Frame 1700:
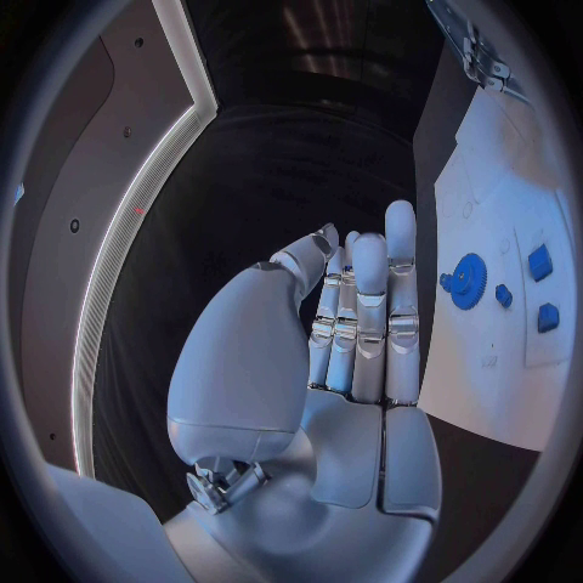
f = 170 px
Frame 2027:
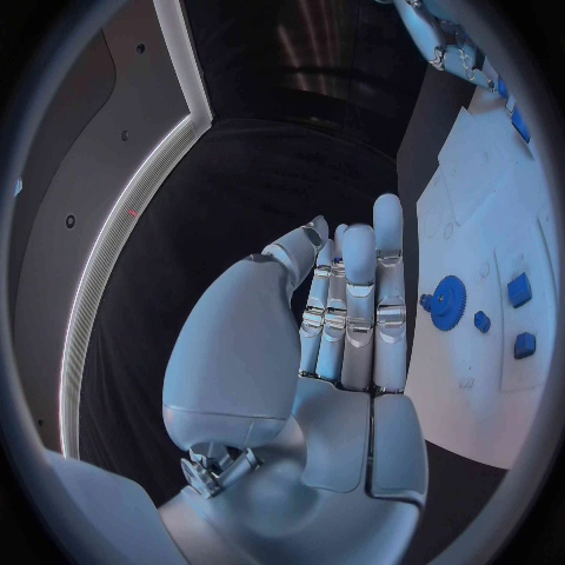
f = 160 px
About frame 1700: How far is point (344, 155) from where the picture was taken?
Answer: The camera is 66.2 cm from point (344, 155).
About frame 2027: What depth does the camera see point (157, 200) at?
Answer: Looks like 97.6 cm.
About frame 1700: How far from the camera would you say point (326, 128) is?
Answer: Somewhere near 72.1 cm.
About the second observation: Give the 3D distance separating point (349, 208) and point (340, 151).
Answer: I'd say 33.8 cm.
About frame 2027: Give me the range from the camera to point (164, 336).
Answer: It's roughly 64.9 cm from the lens.
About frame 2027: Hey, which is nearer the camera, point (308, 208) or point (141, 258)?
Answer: Point (308, 208), I think.
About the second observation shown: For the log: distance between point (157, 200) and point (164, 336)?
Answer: 91.4 cm
